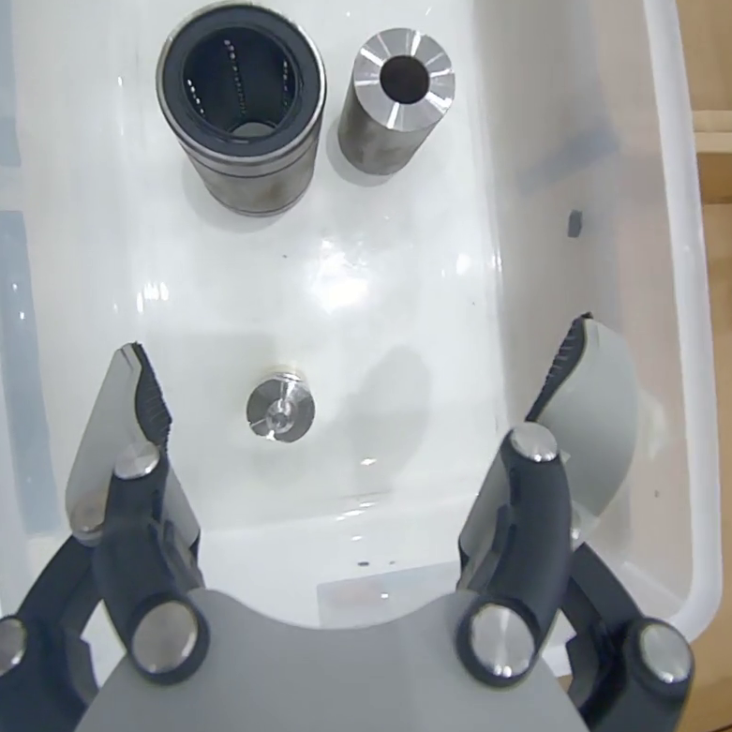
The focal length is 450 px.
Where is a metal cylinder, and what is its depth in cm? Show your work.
Location: (404, 82)
Edges: (348, 91), (443, 114)
Span in the image = √((443 − 348)² + (114 − 91)²) = 98 px
True span ≈ 3.6 cm
Distance from the camera = focal length × true span ÷ span in the image = 450 × 3.6 ÷ 98 = 16.5 cm
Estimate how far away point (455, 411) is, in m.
0.220
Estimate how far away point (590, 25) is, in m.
0.144
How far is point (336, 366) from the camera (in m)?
0.212
